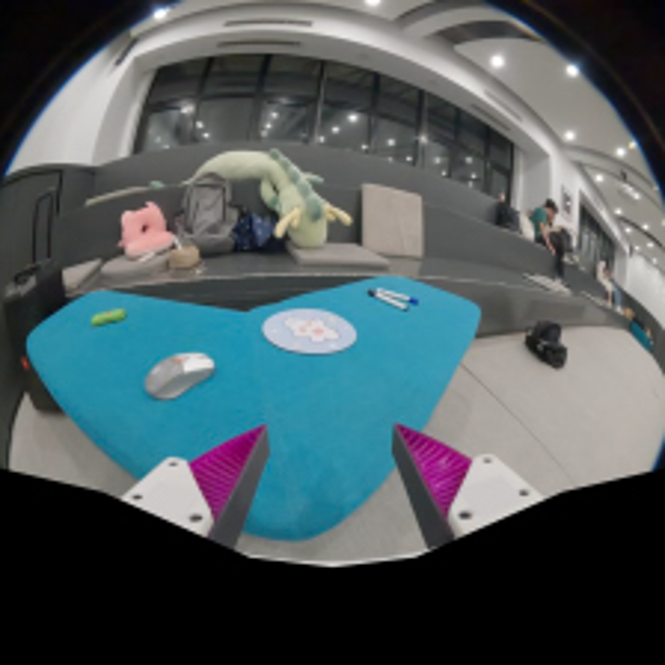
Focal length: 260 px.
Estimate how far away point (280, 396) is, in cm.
36.5
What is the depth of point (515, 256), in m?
2.25
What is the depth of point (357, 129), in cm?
242.6
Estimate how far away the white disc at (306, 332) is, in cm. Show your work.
Actual span: about 19.6 cm
Edges: (262, 332), (354, 332)
Span in pixels = 354 - 262 = 92 px
Depth = focal length * actual span / span in pixels = 260 * 19.6 / 92 = 55.4 cm
